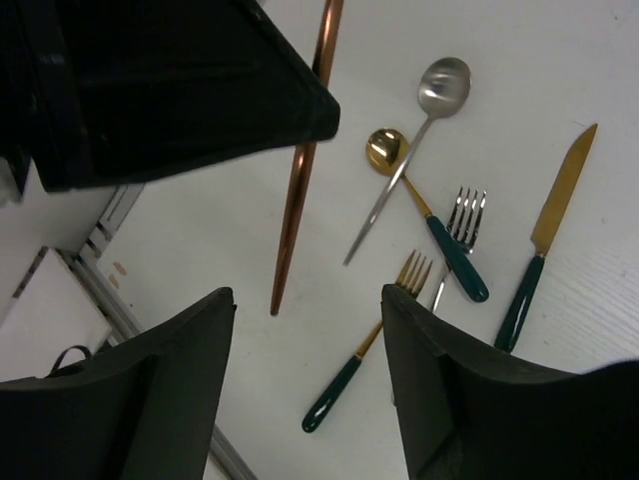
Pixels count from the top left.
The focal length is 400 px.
**Question:** Quick check: is the hand left or right of the silver spoon at pixel <444, 85> in the frame?
**Answer:** left

**Question:** If the fork at pixel <411, 279> is your reference, is the silver spoon at pixel <444, 85> up or down in this image?
**Answer:** up

**Question:** Keeping the gripper fixed, does the fork at pixel <411, 279> need to slide rightward to come in line with it? Return a boolean.
**Answer:** False

**Question:** Does a forward translation of 0.5 metres carry the gripper's fingertips past the point level with the silver spoon at pixel <444, 85>? Return a boolean.
**Answer:** True

